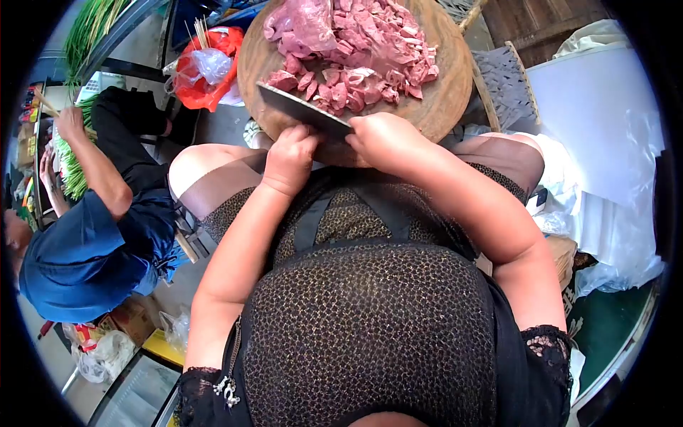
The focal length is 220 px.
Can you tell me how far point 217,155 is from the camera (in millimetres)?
335

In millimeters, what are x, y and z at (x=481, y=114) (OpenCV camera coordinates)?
(536, -344, 640)

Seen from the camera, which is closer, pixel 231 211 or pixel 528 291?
pixel 528 291

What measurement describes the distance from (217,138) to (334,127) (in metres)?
0.593

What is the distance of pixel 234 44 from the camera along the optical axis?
1.383ft

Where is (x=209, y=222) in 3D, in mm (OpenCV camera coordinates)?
(-223, 27, 330)

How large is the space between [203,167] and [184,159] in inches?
2.03

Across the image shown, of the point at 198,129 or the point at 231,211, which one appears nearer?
the point at 231,211

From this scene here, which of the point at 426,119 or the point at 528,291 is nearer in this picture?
the point at 528,291

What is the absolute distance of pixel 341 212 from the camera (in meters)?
0.315

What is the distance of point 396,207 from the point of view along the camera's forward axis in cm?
31.2

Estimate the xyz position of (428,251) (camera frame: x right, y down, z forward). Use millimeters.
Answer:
(89, 45, 200)

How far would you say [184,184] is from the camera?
305 mm

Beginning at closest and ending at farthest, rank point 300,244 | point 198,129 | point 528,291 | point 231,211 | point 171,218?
point 528,291
point 300,244
point 231,211
point 171,218
point 198,129

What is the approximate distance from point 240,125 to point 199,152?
485mm

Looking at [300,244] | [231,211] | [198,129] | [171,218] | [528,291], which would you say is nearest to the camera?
[528,291]

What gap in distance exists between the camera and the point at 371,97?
341 mm

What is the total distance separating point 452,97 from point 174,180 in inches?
20.96

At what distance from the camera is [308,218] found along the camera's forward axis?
32.2 centimetres

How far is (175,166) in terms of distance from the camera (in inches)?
12.01

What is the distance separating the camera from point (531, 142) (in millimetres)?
296

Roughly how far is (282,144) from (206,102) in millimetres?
372

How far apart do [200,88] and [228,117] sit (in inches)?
7.46
